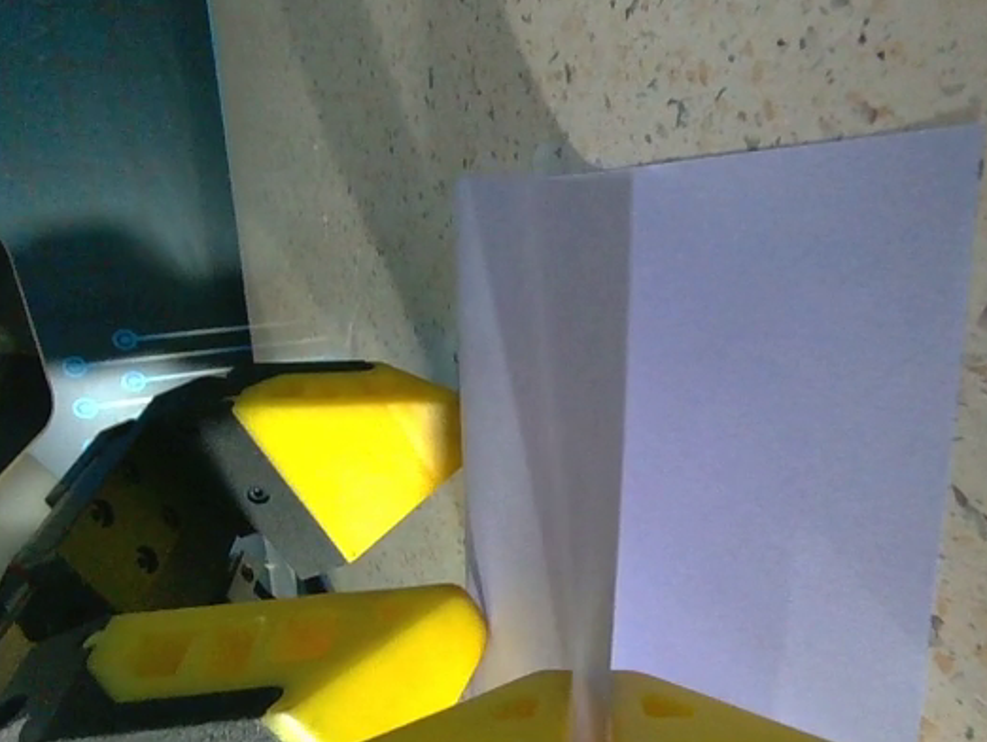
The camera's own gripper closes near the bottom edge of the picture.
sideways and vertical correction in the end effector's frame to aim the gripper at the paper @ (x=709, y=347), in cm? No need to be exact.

The in-plane displacement from the gripper axis to the paper @ (x=709, y=347) amounts to 2 cm to the right and 3 cm up.

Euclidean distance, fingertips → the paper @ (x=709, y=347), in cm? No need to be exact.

Right now, the paper @ (x=709, y=347) is 6 cm from the gripper tips.

